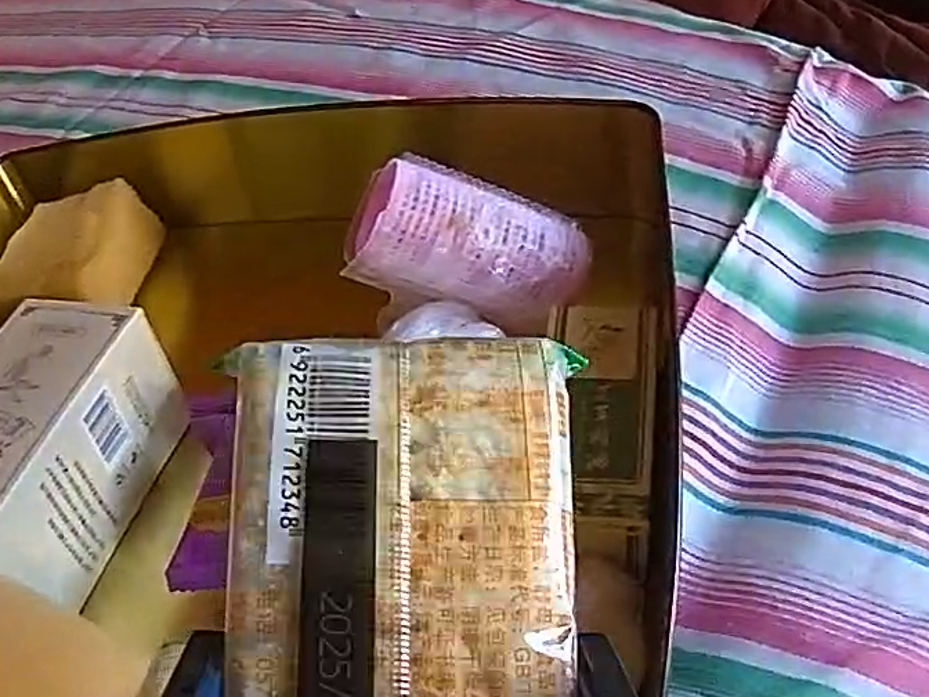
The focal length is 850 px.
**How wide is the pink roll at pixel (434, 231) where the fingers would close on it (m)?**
Around 0.034 m across.

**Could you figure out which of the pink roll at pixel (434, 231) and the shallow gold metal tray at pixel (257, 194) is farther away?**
The shallow gold metal tray, by depth.

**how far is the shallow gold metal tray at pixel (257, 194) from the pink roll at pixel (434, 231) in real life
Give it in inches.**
That's roughly 5.0 in.

